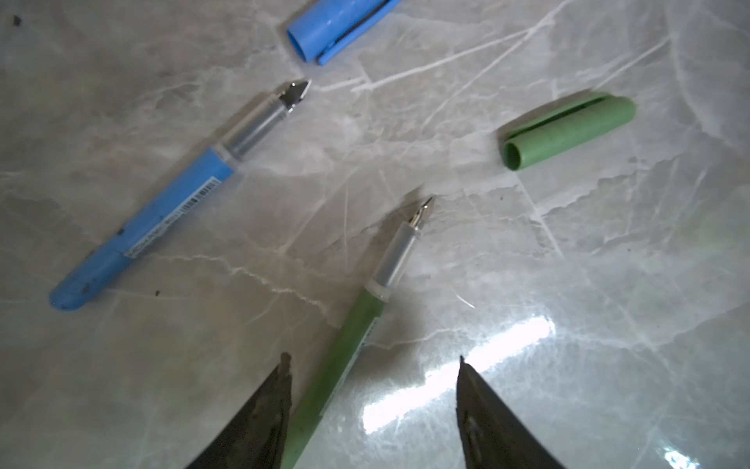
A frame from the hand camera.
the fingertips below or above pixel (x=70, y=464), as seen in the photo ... Above.
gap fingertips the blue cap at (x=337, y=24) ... 13 centimeters.
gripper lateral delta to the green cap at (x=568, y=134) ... Right by 8 centimeters.
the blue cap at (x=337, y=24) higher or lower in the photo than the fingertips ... Higher.
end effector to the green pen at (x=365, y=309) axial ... 2 centimeters.
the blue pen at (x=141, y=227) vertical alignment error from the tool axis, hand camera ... Up by 5 centimeters.
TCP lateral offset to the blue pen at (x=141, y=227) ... Left by 9 centimeters.
